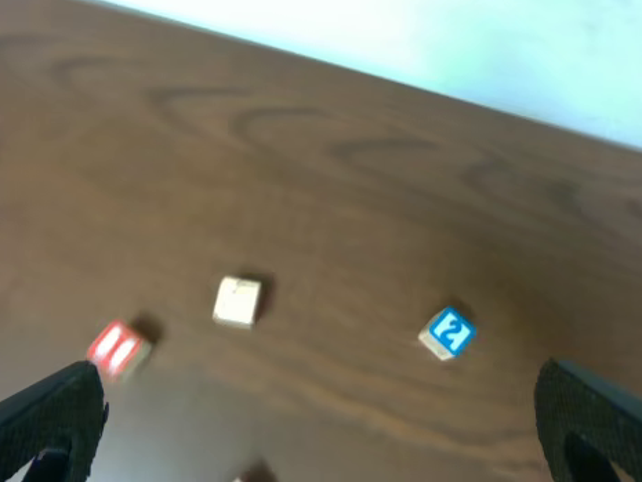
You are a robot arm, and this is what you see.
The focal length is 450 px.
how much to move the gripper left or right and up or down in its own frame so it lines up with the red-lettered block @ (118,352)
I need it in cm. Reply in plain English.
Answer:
To center the red-lettered block @ (118,352) on the tool axis, the gripper moves 14.8 centimeters left and 15.3 centimeters down.
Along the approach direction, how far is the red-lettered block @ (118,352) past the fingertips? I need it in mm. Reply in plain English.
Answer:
The red-lettered block @ (118,352) lies ahead of the gripper tips, along the gripper axis, by 196 millimeters.
